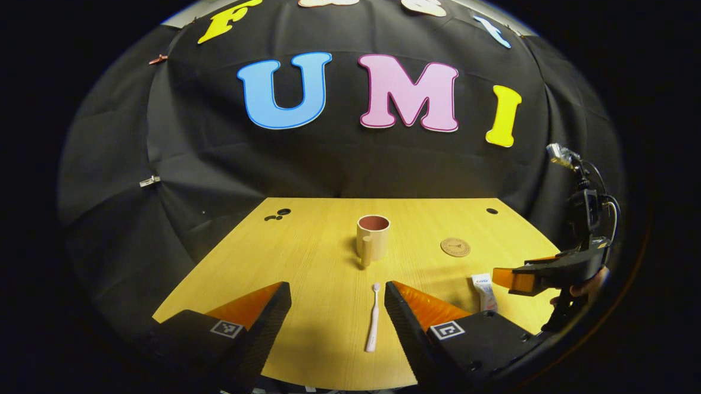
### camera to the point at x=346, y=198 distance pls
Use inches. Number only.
30.0

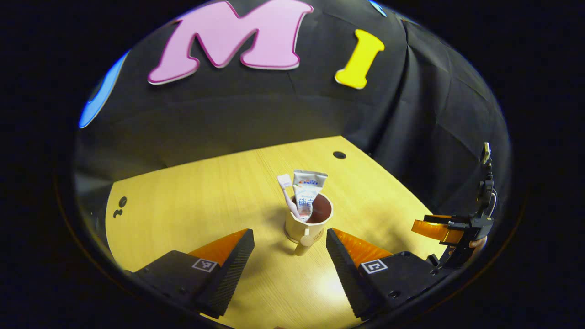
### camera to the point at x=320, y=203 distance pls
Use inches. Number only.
9.9

